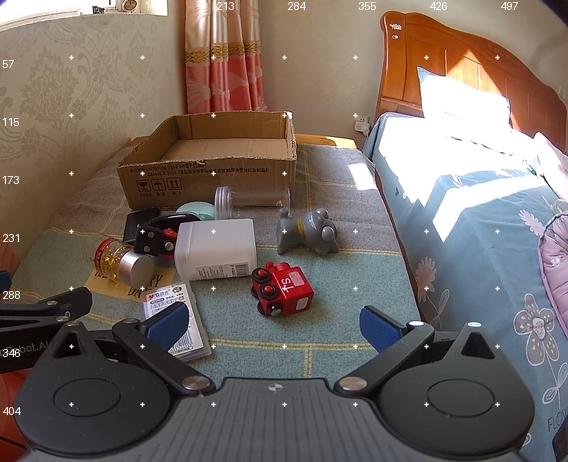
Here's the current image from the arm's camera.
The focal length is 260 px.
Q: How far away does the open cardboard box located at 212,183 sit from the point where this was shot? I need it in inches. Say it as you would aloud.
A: thirteen inches
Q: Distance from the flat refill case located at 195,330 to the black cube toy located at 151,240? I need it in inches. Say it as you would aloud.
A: four inches
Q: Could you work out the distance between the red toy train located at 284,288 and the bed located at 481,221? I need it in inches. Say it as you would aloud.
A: twenty-five inches
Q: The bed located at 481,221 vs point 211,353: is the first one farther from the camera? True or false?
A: true
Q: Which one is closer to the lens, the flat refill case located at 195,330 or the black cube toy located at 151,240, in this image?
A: the flat refill case
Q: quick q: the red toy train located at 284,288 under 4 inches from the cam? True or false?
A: false
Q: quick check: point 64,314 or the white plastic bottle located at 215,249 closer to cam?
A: point 64,314
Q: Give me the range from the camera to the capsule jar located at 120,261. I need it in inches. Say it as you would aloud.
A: nine inches
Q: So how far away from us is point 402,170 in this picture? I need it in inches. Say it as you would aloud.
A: forty inches
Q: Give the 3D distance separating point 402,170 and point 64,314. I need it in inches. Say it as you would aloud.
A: forty-five inches
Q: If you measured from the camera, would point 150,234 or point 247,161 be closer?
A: point 150,234
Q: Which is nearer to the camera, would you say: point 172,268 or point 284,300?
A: point 284,300
